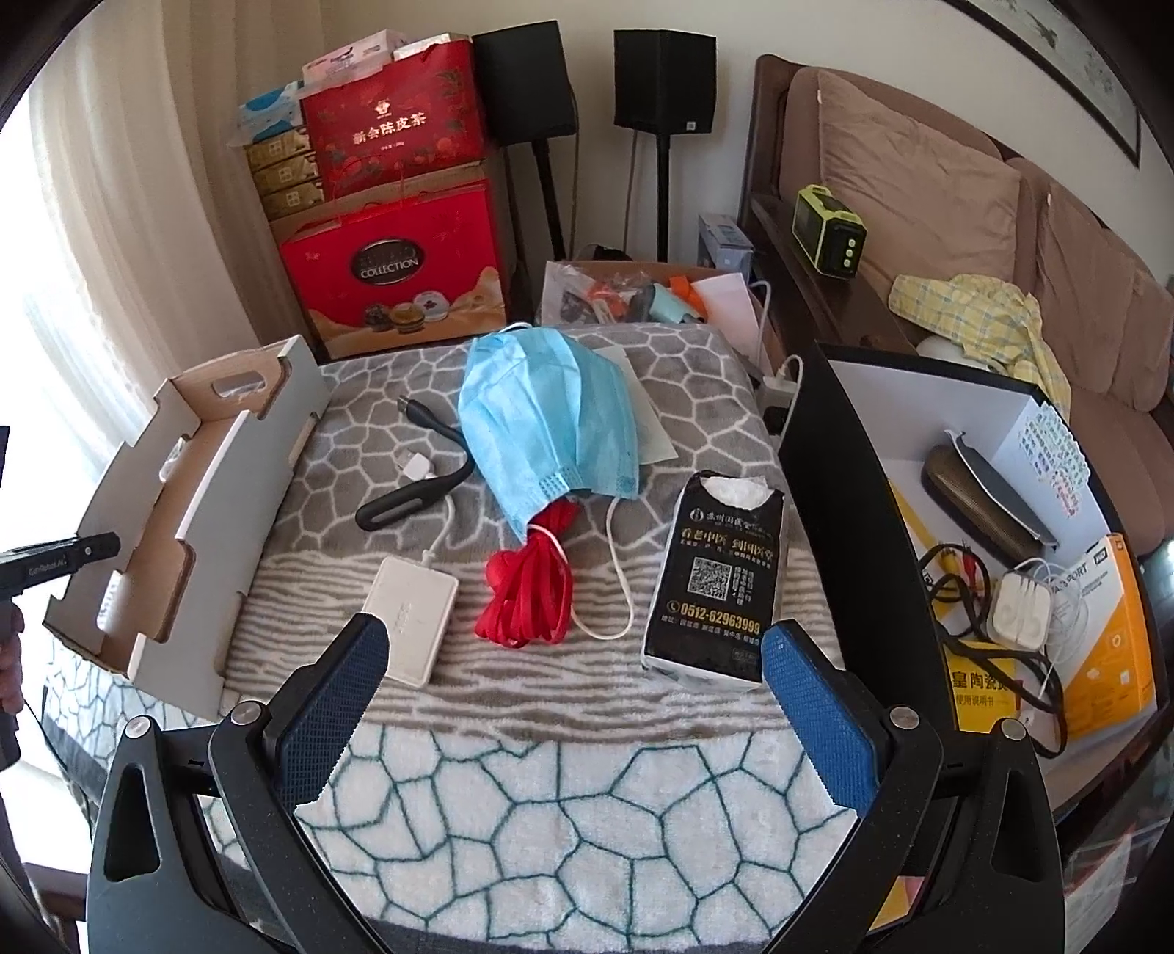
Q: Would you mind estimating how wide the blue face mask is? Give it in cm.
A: Approximately 9.3 centimetres.
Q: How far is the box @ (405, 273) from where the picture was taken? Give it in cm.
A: Approximately 58.4 centimetres.
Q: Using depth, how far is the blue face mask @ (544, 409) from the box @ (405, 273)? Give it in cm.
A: Approximately 51.6 centimetres.
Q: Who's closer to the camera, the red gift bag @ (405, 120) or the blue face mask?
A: The blue face mask.
